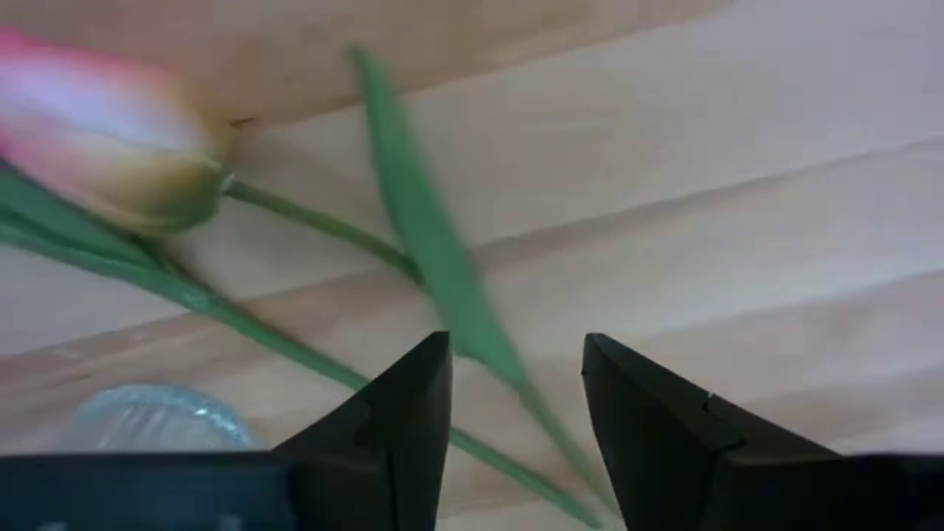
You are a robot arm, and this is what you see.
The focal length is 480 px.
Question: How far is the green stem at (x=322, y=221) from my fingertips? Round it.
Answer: roughly 7 cm

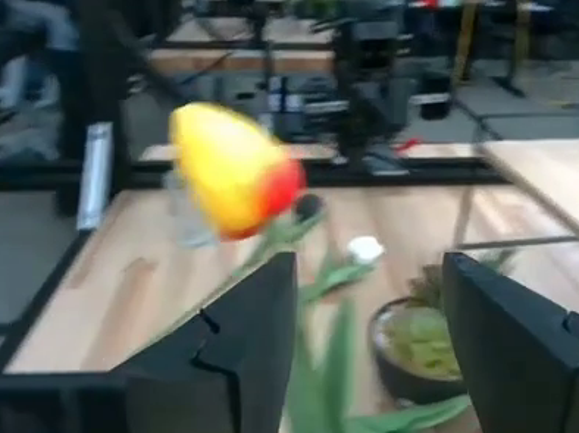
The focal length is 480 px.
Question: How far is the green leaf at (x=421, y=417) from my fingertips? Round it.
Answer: roughly 30 cm

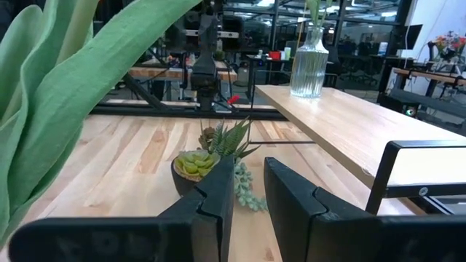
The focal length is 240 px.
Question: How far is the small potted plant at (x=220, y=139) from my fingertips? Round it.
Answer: roughly 26 cm

